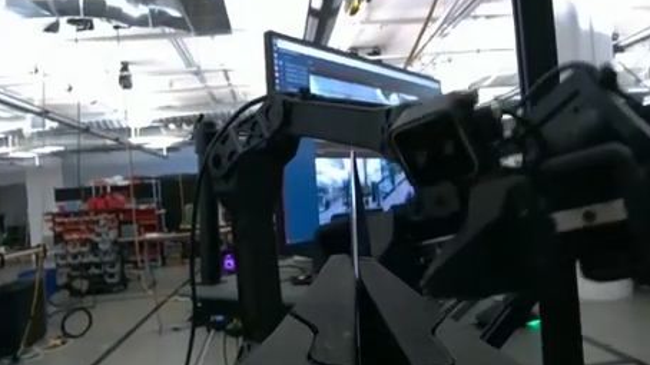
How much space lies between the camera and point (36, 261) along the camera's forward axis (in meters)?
4.318

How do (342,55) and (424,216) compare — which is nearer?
(424,216)

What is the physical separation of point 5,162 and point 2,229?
716mm

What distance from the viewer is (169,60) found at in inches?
185.78

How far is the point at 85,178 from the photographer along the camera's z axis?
513.6cm

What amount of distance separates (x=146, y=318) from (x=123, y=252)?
1.302 m

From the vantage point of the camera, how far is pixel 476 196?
240 millimetres

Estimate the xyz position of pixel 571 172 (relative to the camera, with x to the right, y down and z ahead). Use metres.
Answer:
(0.123, -0.005, 0.233)

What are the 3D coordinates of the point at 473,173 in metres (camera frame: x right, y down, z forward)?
(0.088, -0.005, 0.279)

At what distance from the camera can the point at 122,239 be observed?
205.86 inches

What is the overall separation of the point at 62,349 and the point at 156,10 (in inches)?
109.30

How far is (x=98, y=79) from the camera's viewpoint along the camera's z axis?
4.932 metres

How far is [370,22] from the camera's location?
14.162 feet

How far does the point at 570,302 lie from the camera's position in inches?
21.32

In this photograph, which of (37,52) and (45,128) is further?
(45,128)

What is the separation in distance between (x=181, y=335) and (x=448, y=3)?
363.2 cm

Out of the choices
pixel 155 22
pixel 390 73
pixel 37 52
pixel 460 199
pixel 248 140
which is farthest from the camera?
pixel 37 52

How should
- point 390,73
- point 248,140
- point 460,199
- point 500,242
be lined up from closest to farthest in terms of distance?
point 500,242 → point 460,199 → point 248,140 → point 390,73

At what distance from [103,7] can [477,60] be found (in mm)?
3370

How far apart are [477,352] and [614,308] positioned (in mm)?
4466

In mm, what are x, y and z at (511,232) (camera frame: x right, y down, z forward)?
(92, 25, 230)

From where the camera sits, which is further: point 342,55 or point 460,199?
point 342,55

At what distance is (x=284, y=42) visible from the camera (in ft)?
2.914
